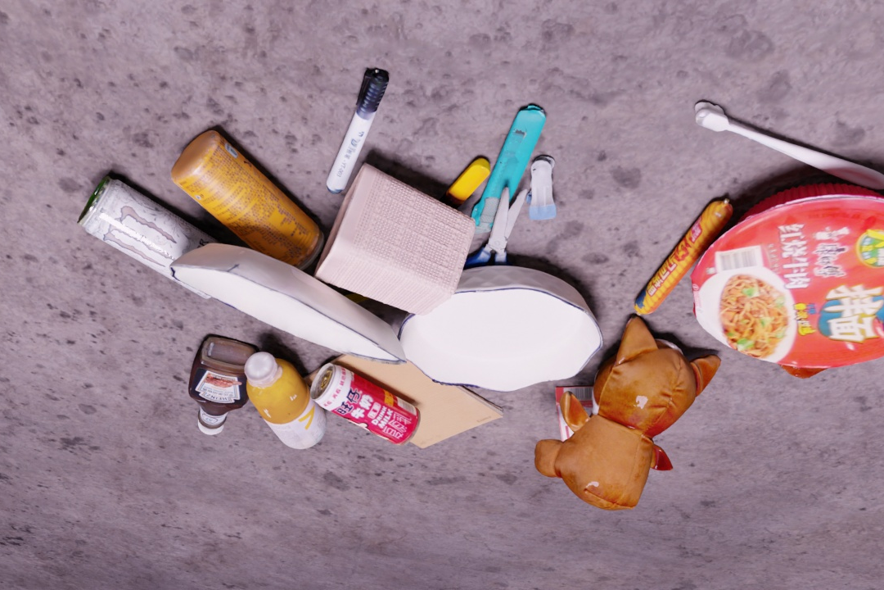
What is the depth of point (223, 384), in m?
0.948
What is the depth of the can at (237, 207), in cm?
68.4
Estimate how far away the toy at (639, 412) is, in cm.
79.9
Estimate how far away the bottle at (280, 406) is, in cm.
91.4
